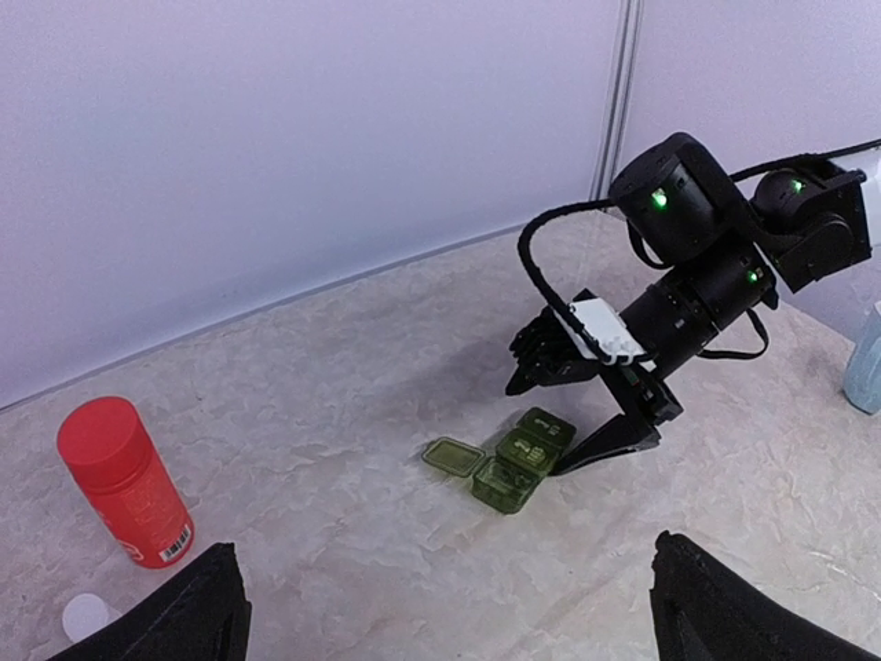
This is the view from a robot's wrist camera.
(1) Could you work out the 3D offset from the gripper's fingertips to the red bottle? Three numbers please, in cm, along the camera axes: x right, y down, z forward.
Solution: (-16.6, 1.0, 10.2)
